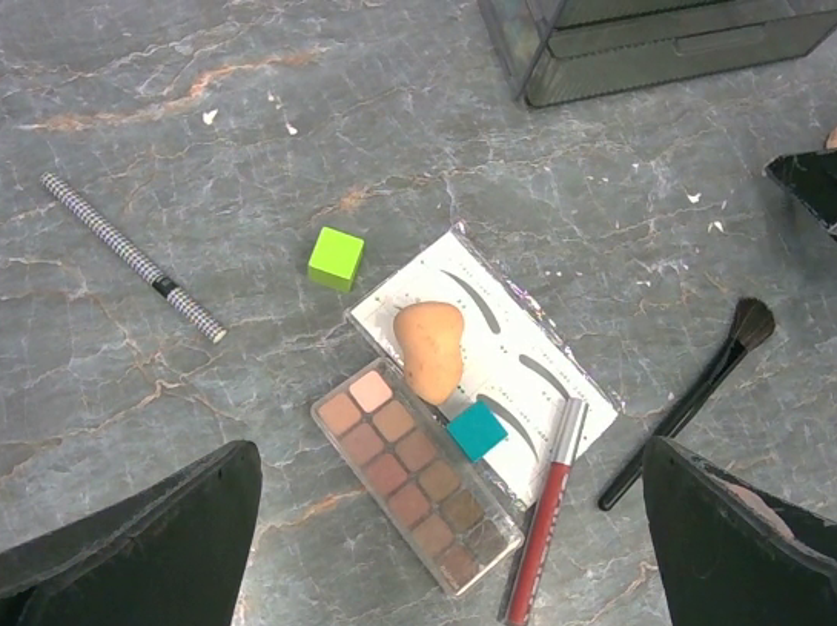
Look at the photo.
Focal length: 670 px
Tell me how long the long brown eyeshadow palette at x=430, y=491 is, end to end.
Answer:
0.130 m
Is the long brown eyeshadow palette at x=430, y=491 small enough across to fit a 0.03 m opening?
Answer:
Nope
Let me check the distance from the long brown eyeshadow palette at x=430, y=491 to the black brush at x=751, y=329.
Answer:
0.232 m
